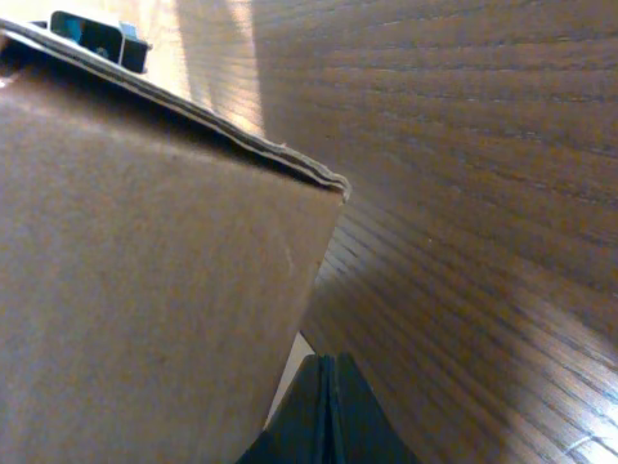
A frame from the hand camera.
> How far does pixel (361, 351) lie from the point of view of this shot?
About 164 mm.
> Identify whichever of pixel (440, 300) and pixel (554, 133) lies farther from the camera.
Pixel (440, 300).
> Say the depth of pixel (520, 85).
About 76 mm.
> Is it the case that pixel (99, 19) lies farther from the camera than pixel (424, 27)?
Yep.
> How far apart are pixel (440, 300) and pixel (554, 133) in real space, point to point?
About 54 mm.
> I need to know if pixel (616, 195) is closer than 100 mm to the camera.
Yep.
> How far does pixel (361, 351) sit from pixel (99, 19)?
About 273 mm.
